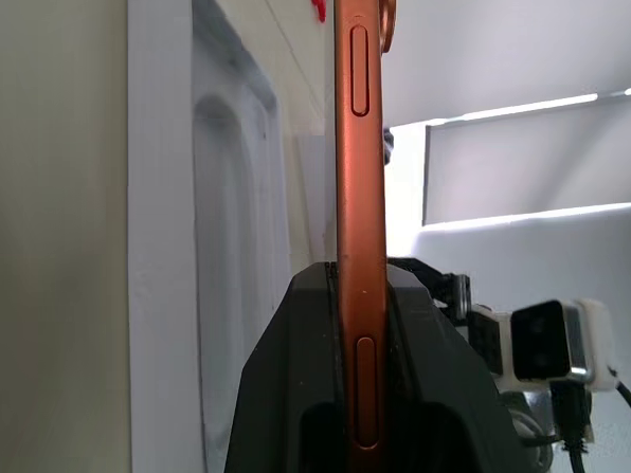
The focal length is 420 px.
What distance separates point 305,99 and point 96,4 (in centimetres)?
29.0

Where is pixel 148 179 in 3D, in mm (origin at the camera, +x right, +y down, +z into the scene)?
(-48, -17, 120)

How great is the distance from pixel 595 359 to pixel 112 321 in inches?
8.62

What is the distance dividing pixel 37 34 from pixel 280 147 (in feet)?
0.51

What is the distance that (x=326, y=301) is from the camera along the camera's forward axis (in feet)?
0.24

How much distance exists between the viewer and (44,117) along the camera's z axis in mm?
89

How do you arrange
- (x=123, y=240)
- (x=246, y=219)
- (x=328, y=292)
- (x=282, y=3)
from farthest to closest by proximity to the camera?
1. (x=282, y=3)
2. (x=246, y=219)
3. (x=123, y=240)
4. (x=328, y=292)

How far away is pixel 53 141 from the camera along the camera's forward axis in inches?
3.57

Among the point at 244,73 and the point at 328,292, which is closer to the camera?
the point at 328,292

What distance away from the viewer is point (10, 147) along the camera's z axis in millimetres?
79

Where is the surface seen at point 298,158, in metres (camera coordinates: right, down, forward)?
(-0.014, -0.062, 0.332)

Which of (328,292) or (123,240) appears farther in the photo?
(123,240)

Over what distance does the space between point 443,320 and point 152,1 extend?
5.18 inches

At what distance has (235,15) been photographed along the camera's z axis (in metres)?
0.22

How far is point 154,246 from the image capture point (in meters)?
0.12

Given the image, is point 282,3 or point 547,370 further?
point 282,3

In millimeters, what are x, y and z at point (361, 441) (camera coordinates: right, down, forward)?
(7, 33, 67)

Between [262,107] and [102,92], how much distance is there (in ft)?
0.47

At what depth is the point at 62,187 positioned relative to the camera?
9.2 cm

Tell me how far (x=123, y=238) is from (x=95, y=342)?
2.8cm

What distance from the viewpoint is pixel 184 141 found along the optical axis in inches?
5.15

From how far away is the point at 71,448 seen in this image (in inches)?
3.33

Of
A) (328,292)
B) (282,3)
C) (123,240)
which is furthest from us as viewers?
(282,3)
